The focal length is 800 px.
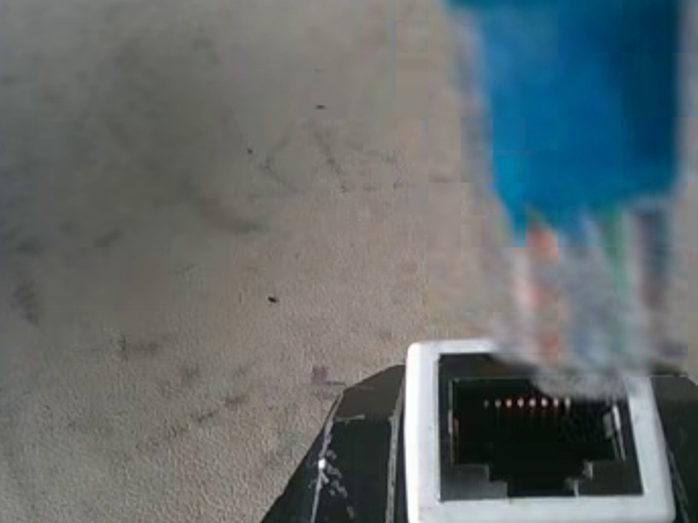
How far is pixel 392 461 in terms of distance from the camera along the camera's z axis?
0.07 metres

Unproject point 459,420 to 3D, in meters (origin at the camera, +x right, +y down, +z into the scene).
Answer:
(0.011, 0.016, 0.077)

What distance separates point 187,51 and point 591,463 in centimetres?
11.6

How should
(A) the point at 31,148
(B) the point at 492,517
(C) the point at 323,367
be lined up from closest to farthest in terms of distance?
(B) the point at 492,517 < (C) the point at 323,367 < (A) the point at 31,148

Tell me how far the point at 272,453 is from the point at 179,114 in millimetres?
69

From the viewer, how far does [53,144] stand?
0.14 metres

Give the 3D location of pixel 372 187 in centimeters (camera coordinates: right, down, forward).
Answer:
(0.4, -1.2, 13.1)

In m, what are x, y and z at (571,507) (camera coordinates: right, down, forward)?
(0.019, 0.021, 0.065)

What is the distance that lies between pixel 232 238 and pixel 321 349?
25mm

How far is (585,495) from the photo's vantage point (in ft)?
0.21

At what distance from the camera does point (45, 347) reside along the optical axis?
11.4 centimetres

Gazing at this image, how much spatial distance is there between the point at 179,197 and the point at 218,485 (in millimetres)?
51

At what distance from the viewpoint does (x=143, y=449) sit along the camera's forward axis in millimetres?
103

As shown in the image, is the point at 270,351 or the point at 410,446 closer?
the point at 410,446

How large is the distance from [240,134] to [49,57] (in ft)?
0.14

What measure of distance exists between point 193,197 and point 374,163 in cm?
2.9

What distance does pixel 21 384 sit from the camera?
0.11 metres

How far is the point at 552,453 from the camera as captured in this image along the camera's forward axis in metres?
0.07

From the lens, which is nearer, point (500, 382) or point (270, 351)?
point (500, 382)

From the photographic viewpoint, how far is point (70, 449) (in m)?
0.10

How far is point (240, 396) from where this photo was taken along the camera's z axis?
0.11 meters

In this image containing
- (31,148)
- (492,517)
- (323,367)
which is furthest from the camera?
(31,148)

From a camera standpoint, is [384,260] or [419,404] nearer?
[419,404]
